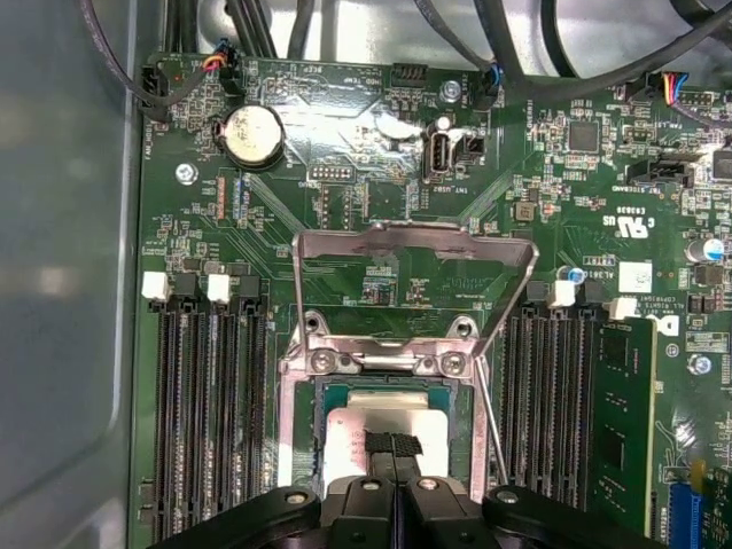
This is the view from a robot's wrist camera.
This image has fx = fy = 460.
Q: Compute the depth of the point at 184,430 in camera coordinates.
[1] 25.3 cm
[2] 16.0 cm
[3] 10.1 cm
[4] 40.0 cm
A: [2]
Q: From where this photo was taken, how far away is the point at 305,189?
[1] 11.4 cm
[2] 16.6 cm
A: [2]
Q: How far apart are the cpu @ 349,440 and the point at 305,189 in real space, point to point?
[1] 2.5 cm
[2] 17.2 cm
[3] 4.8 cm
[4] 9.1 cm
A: [4]
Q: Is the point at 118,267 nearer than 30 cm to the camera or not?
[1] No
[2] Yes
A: [2]
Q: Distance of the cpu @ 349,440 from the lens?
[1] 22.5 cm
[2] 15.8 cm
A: [2]
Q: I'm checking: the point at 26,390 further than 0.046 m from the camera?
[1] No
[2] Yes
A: [2]
